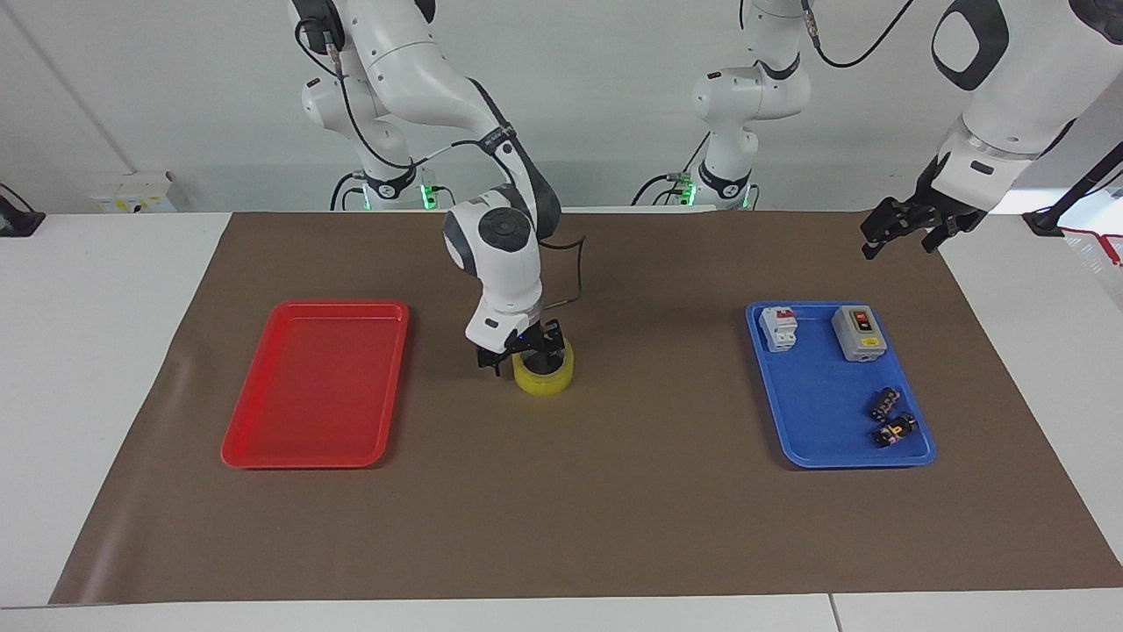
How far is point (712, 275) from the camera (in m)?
1.145
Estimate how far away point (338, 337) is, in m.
1.030
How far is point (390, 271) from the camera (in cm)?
113.6
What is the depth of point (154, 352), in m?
1.008
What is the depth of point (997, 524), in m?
0.861
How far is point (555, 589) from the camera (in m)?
0.787
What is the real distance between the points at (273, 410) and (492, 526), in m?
0.441
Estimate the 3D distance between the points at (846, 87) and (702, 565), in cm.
159.2
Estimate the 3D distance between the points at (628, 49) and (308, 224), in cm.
102.9
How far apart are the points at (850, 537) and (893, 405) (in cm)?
25.4
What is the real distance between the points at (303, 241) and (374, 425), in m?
0.496
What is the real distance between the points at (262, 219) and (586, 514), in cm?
95.7
